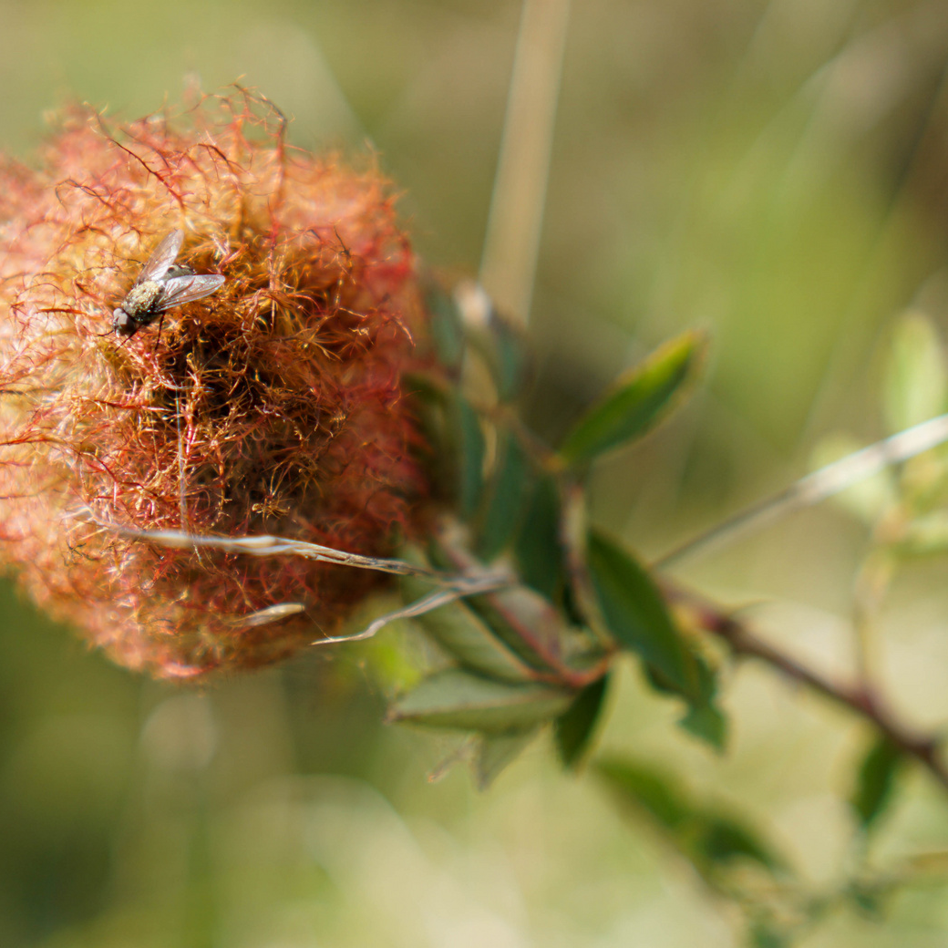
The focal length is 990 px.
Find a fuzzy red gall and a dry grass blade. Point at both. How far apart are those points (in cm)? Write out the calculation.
Fuzzy red gall: pixel (176, 382), depth ≈ 7.0 cm
Dry grass blade: pixel (283, 548), depth ≈ 6.0 cm
Difference across the image ≈ 1.4 cm
Depth difference = 7.0 - 6.0 = 1.0 cm
Straight-line distance = √(difference across the image² + depth difference²) = √(1.4² + 1.0²) = 1.7 cm
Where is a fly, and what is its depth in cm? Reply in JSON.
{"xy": [161, 288], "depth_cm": 6.8}
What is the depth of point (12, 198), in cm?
8.3
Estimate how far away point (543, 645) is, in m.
0.075
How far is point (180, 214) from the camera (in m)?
0.074
